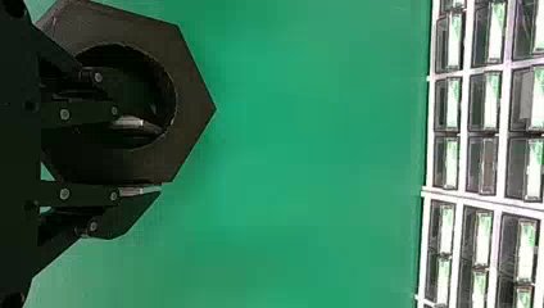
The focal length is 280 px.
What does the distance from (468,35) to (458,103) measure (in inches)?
3.46

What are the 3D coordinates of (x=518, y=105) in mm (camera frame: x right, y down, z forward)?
(288, -59, 321)

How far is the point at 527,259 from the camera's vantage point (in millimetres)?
317

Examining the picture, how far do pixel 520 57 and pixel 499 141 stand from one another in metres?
0.10

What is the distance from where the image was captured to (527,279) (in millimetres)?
317

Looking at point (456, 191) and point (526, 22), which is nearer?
point (526, 22)

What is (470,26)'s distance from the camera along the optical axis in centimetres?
35.7

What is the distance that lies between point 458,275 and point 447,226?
6.7 cm

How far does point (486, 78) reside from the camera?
1.134 ft

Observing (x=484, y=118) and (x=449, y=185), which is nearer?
(x=484, y=118)

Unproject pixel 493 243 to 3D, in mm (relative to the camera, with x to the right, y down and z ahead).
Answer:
(276, 109, 344)

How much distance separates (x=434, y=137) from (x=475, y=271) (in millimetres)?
186

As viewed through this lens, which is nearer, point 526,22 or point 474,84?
point 526,22

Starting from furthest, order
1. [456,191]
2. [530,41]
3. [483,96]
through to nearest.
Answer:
1. [456,191]
2. [483,96]
3. [530,41]

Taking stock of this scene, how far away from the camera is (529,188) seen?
317 millimetres

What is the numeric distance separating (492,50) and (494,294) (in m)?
0.31

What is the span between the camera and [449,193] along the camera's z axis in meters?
0.39

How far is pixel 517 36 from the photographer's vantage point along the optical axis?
319 millimetres

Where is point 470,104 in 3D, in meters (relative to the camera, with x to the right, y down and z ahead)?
(0.260, -0.069, 0.362)

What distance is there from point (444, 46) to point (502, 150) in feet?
0.52

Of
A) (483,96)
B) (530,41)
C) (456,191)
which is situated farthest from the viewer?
(456,191)

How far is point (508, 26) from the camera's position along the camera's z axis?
325mm

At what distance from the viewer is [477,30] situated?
0.35 metres
